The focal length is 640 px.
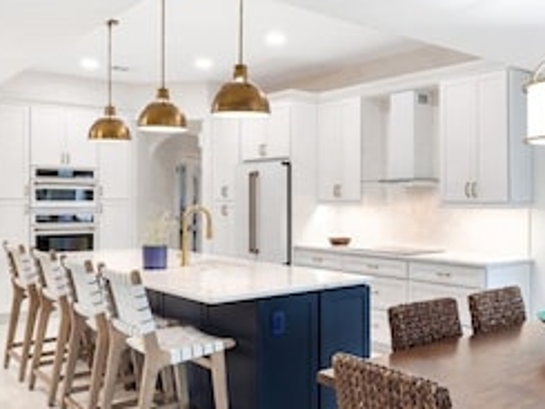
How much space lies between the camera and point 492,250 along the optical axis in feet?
17.7

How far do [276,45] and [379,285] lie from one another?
89.8 inches

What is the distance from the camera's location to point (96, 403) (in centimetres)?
372

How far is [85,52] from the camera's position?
19.7 ft

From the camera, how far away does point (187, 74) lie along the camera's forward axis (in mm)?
6895

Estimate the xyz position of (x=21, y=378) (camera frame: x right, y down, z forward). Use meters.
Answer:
(-1.79, 1.27, 4.87)

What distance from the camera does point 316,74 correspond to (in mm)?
6830

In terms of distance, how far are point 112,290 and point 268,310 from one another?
795 mm

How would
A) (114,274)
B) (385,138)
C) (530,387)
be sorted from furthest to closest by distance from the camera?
(385,138), (114,274), (530,387)

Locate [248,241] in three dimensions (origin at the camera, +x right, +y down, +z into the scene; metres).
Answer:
(-0.22, 0.39, 6.80)

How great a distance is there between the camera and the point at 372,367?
1728 millimetres

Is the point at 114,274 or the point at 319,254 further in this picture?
the point at 319,254

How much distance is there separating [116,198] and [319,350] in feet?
15.0

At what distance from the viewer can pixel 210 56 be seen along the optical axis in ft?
19.8

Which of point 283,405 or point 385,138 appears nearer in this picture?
point 283,405

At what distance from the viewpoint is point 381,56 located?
5989mm

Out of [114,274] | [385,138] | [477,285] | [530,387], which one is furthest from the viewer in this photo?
[385,138]

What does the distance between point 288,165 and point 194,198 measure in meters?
2.23

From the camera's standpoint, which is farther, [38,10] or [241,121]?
[241,121]

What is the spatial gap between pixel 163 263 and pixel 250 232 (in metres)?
2.29

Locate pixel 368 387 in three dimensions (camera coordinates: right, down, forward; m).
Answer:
(0.27, 0.51, 1.76)

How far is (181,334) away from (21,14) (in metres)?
1.98

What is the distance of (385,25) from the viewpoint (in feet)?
12.1
